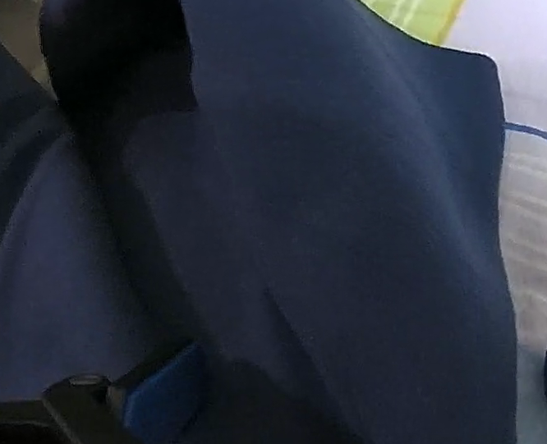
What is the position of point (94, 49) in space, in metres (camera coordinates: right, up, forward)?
(-0.051, 0.047, 0.161)

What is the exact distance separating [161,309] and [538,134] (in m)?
0.113

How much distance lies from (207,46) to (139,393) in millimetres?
65

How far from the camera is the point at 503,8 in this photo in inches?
7.41

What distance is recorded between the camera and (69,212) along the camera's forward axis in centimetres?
15.4

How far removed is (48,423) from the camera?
0.280 ft

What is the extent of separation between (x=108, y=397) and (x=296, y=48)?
0.071 meters

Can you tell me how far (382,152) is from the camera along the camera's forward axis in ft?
0.350

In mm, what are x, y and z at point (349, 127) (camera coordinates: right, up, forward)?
(13, 17, 108)

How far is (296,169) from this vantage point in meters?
0.108

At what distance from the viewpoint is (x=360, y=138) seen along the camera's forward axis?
0.352 ft

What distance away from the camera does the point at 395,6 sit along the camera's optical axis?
20.0cm

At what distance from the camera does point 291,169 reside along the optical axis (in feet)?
0.356

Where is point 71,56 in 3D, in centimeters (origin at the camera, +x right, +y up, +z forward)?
(-5.8, 4.6, 16.1)

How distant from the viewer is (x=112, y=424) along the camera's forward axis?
83mm
